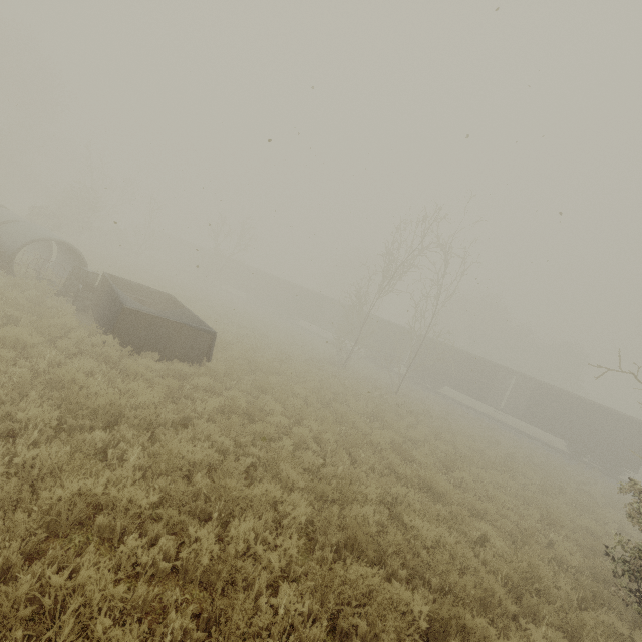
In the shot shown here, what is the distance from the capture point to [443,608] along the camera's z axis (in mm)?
4105

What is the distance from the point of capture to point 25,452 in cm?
397

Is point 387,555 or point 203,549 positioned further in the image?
point 387,555

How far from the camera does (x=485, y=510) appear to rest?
29.1 feet

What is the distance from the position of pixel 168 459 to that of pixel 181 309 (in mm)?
8623

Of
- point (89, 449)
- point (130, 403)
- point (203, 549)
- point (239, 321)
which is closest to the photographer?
point (203, 549)

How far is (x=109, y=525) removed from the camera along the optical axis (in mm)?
3883

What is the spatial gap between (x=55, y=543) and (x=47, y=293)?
35.0ft

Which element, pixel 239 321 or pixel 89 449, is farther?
pixel 239 321

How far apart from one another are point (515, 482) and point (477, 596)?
10.5m

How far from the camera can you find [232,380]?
416 inches

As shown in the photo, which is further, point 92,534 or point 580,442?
point 580,442

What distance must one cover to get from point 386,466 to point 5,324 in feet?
35.1

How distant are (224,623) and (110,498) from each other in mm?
1929

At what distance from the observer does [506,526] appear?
8516 mm

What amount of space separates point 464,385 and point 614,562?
24.8m

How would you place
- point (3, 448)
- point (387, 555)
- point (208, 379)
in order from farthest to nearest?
point (208, 379) → point (387, 555) → point (3, 448)

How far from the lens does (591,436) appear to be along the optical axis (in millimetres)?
25094

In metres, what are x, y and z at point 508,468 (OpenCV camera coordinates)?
(7.88, 6.23, 13.52)

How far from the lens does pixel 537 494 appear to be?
12523 millimetres

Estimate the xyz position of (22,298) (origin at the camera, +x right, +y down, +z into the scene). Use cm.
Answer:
(-862, -65, 927)

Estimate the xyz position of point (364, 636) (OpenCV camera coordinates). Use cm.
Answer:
(52, 374, 380)
